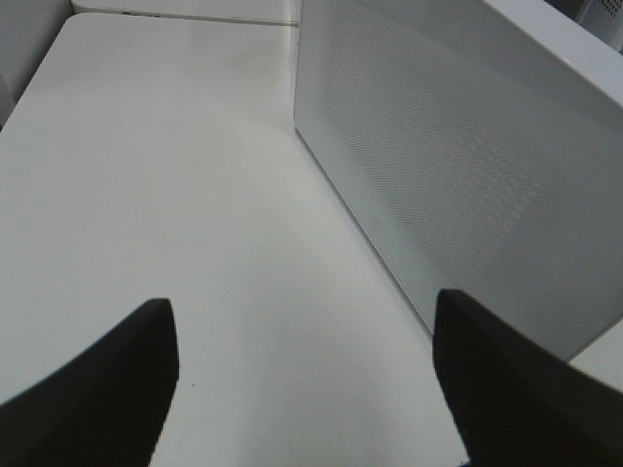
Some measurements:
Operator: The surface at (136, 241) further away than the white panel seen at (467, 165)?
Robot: yes
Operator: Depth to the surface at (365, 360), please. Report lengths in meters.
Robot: around 0.386 meters
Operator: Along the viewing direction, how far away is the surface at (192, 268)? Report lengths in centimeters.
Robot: around 43.1 centimeters
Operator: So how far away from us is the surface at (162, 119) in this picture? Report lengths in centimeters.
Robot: around 56.0 centimeters
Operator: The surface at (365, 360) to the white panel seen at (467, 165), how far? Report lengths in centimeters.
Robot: around 18.3 centimeters
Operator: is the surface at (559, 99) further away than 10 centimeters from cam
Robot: yes
